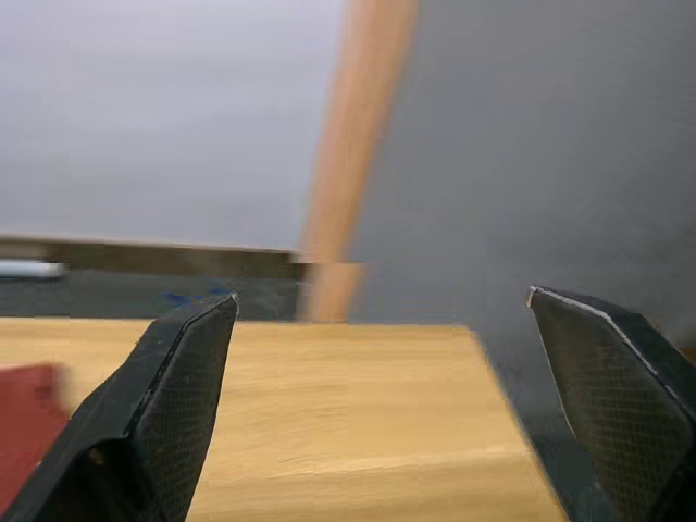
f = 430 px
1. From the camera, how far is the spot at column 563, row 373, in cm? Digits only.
9.0
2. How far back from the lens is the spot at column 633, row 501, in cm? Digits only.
6.9
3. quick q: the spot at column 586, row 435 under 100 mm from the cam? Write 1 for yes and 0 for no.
1
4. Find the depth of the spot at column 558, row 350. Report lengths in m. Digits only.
0.093
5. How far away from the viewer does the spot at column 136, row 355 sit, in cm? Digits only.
6.9
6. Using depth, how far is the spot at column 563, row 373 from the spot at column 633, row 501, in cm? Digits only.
2.6
